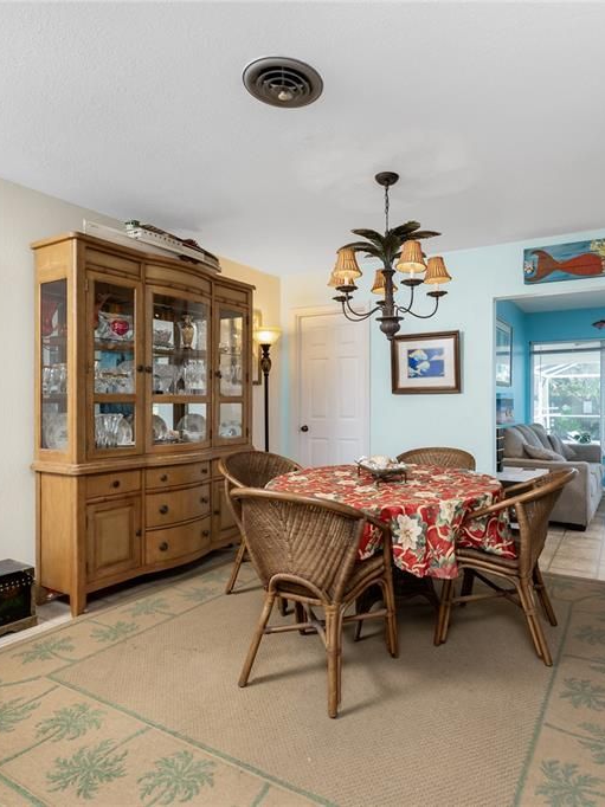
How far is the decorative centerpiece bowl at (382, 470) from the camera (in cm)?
260.5
